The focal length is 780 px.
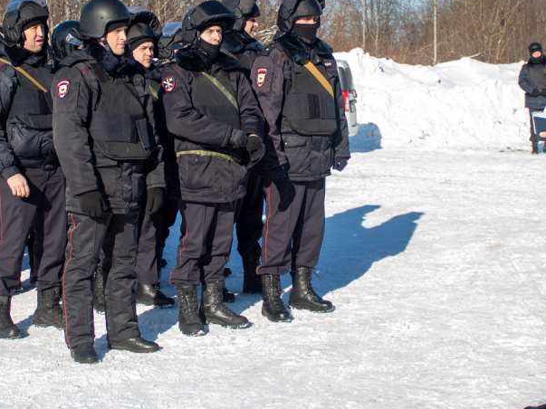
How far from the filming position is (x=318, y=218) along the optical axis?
601 centimetres

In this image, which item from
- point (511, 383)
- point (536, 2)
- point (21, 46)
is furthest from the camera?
point (536, 2)

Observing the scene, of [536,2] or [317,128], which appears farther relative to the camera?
[536,2]

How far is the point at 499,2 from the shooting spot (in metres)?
37.4

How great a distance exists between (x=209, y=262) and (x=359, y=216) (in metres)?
4.36

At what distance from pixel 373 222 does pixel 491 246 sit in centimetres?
181

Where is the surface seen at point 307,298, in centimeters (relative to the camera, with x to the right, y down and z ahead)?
(25, 70, 596)

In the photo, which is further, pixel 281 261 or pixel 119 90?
pixel 281 261

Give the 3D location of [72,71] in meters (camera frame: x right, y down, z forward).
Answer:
(-1.23, -0.82, 4.69)

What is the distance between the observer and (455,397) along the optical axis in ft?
13.9

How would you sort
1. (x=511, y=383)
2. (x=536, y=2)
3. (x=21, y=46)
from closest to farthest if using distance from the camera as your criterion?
(x=511, y=383) < (x=21, y=46) < (x=536, y=2)

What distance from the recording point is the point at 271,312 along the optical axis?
225 inches

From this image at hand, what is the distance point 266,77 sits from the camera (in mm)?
5749

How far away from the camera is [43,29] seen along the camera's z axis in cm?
538

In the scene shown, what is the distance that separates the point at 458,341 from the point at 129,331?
6.94 ft

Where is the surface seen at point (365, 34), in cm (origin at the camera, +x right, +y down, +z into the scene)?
(571, -1056, 4856)

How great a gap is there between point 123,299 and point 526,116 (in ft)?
57.2

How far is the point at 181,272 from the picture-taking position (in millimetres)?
5399

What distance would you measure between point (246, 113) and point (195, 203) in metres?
0.76

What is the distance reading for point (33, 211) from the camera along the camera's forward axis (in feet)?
17.5

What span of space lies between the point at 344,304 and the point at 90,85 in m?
2.66

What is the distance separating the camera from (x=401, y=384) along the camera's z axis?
4.43m

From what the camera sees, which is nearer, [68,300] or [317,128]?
[68,300]
